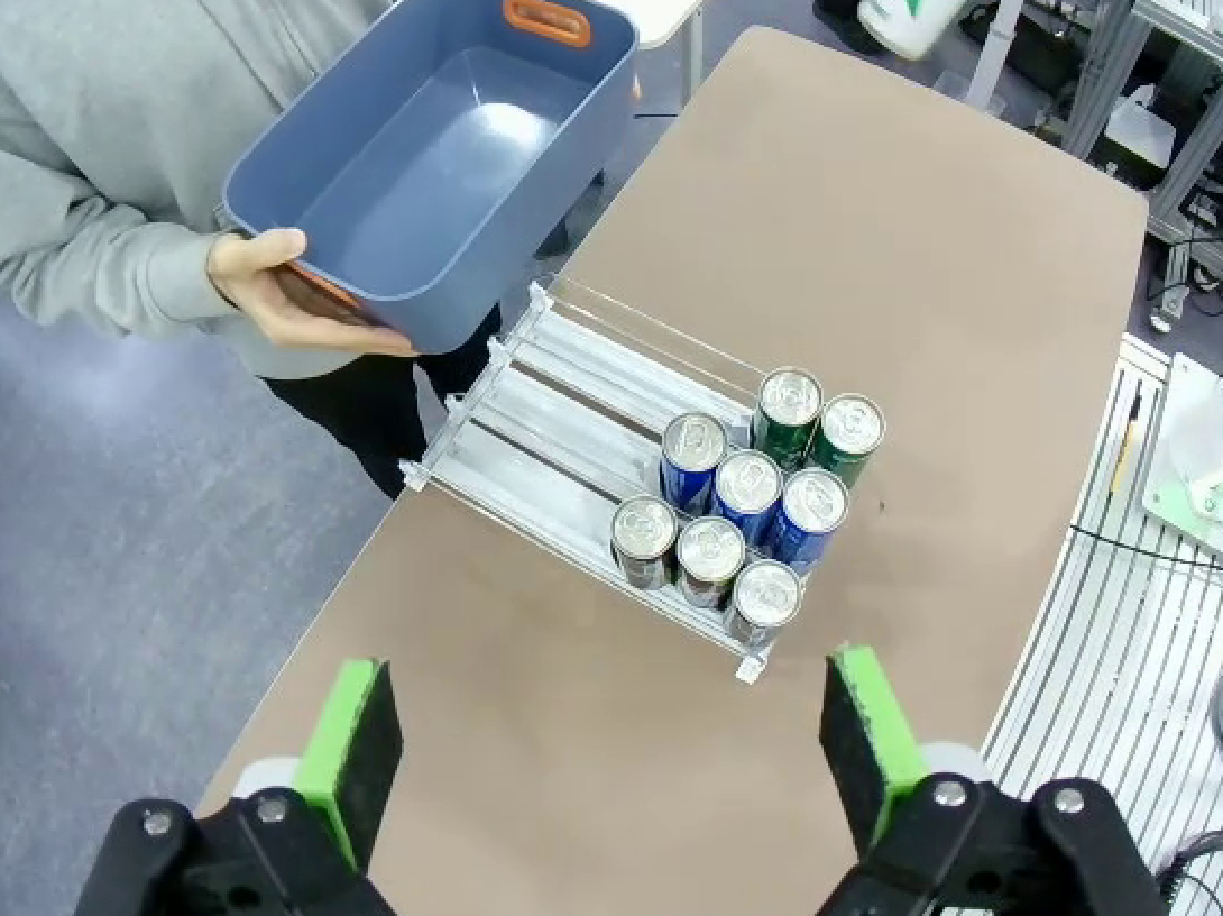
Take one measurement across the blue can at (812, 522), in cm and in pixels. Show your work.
Actual size ≈ 4.5 cm
Endpoints: (782, 507), (834, 533)
Size in pixels = sqrt((834 - 782)^2 + (533 - 507)^2) = 58 px
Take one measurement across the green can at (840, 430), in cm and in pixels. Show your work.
Actual size ≈ 4.8 cm
Endpoints: (822, 419), (873, 451)
Size in pixels = sqrt((873 - 822)^2 + (451 - 419)^2) = 60 px
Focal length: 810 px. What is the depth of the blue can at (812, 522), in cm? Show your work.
Depth = focal length * actual size / size in pixels = 810 * 4.5 / 58 = 62.8 cm
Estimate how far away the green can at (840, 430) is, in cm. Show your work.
Depth = focal length * actual size / size in pixels = 810 * 4.8 / 60 = 64.8 cm
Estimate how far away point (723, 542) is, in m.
0.603
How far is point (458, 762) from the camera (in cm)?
66.2
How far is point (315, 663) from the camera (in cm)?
70.3
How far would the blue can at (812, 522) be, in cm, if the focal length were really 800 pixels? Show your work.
Depth = focal length * actual size / size in pixels = 800 * 4.5 / 58 = 62.1 cm
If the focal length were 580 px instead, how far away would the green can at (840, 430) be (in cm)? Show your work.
Depth = focal length * actual size / size in pixels = 580 * 4.8 / 60 = 46.4 cm
